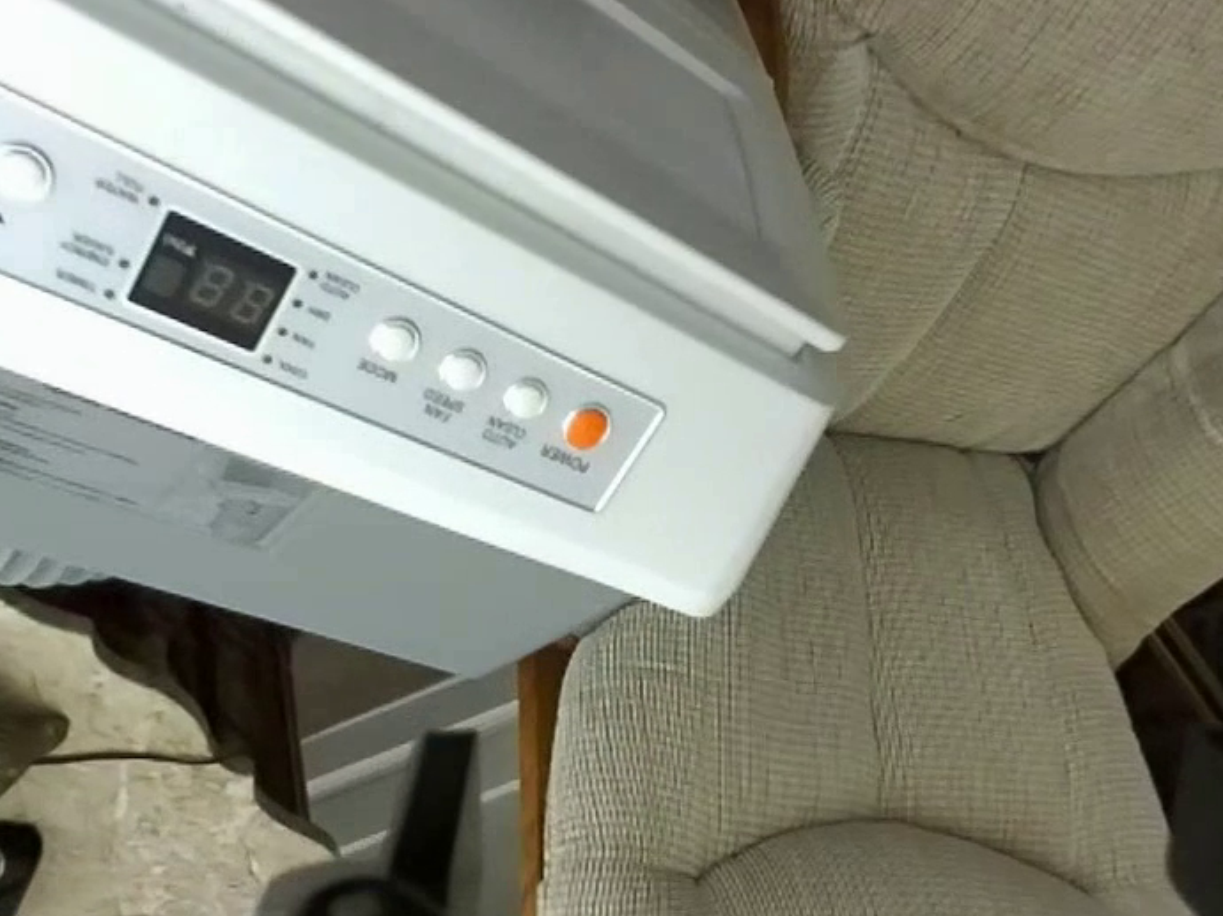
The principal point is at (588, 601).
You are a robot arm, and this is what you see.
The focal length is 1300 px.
- Where is the dark display located with respect to the camera? Answer as x, y, z in cm, with axes x forward, y right, z up.
= [37.3, -10.8, 9.2]
- Taking the camera as the origin, where is the orange power button? Express it as x, y, z in cm along x forward, y right, z up.
= [44.9, -0.1, 6.0]
